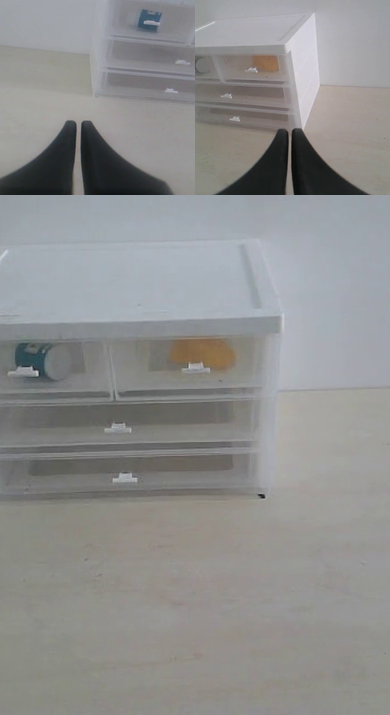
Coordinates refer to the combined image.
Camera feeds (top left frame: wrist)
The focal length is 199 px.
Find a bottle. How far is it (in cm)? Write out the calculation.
Location: (148, 18)
Endpoints: (139, 18), (159, 23)
Size in pixels = √((159 − 139)² + (23 − 18)²) = 21 px
Physical size ≈ 4.1 cm
Distance from the camera = focal length × physical size ÷ size in pixels = 199 × 4.1 ÷ 21 = 38.9 cm
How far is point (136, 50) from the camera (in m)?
0.428
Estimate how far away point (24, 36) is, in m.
0.653
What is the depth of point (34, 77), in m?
0.523
